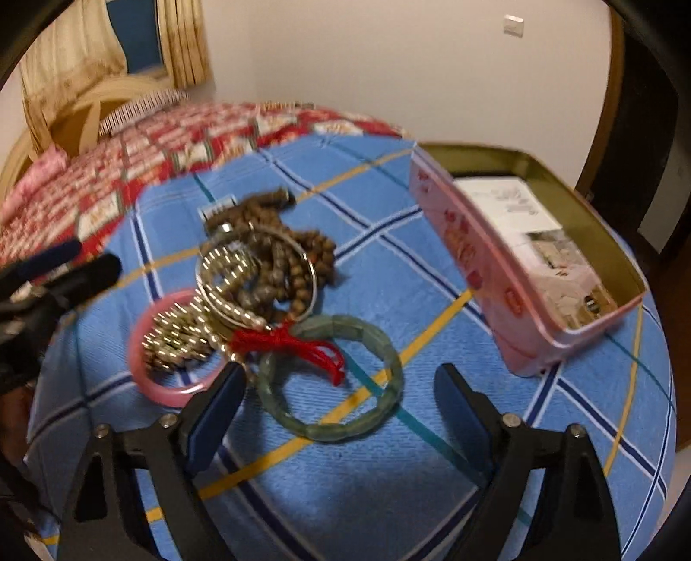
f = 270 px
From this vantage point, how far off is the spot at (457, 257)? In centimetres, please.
16.5 centimetres
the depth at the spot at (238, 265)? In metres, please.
0.142 metres
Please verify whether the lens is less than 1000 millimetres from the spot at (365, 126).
Yes
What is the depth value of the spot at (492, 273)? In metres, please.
0.131 metres
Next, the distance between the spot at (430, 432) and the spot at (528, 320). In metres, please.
0.070 metres
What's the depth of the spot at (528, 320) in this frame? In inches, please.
4.0 inches
